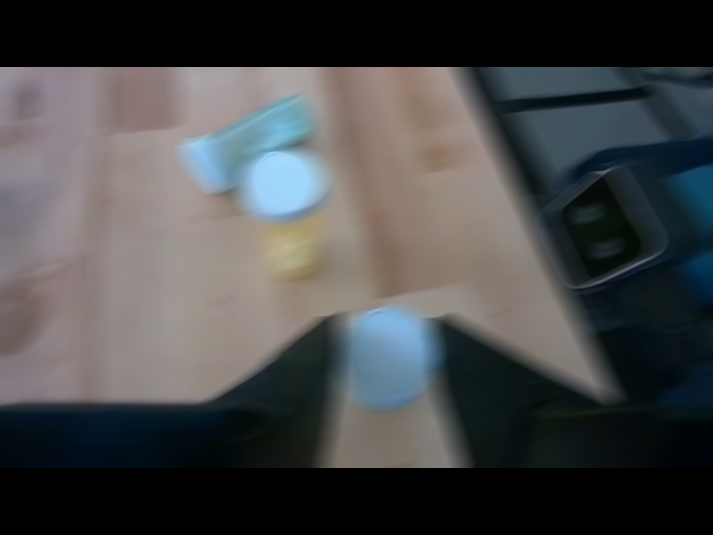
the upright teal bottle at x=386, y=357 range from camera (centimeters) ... 9.4
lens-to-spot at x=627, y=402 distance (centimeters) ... 16.4
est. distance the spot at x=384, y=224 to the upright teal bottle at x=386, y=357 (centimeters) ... 10.8
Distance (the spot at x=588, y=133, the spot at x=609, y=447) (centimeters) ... 175.8
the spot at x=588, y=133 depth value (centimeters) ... 144.2
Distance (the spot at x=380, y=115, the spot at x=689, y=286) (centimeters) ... 17.6
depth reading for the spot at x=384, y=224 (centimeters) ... 19.1
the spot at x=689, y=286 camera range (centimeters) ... 14.3
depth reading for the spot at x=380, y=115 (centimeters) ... 22.2
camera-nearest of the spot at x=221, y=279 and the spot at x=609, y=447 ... spot at x=609, y=447
